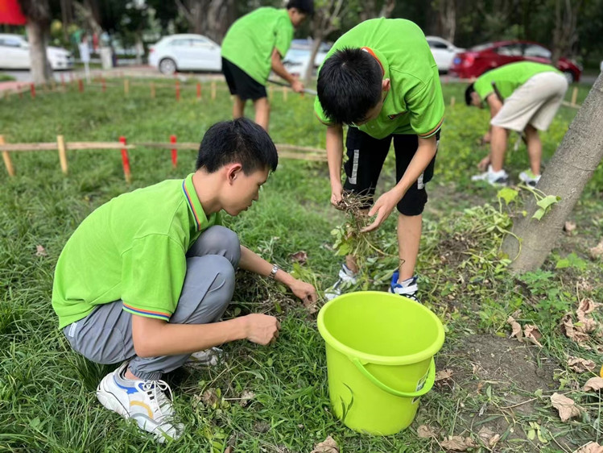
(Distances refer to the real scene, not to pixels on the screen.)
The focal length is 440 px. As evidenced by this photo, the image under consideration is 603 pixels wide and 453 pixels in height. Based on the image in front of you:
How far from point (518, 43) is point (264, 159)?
52.1 feet

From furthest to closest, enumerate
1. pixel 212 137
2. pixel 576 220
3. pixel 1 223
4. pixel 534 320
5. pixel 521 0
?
pixel 521 0, pixel 576 220, pixel 1 223, pixel 534 320, pixel 212 137

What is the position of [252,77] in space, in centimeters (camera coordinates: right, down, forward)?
(-52, -156, 465)

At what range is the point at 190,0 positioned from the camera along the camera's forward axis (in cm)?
2000

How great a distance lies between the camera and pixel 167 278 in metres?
1.49

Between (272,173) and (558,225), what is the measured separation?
2.66 m

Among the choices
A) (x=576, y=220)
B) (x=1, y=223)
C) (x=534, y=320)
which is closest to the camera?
(x=534, y=320)

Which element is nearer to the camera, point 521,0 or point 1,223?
point 1,223

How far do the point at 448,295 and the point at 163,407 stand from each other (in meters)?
1.64

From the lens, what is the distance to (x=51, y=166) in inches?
176

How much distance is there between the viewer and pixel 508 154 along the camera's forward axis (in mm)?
5084

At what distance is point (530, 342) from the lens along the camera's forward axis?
2.19m

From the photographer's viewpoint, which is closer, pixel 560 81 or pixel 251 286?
pixel 251 286

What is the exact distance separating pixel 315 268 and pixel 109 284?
4.59ft

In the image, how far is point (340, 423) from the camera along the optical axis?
178 cm

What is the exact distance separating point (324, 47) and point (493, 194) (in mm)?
16100

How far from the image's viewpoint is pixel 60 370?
1.95 metres

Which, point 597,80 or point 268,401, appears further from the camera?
point 597,80

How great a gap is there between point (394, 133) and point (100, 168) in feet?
10.5

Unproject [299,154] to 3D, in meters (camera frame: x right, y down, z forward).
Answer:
(-0.02, -0.77, 4.73)

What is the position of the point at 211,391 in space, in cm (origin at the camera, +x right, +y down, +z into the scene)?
(-38, 70, 188)

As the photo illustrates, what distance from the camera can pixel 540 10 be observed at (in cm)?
2010

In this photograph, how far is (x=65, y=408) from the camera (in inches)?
69.9
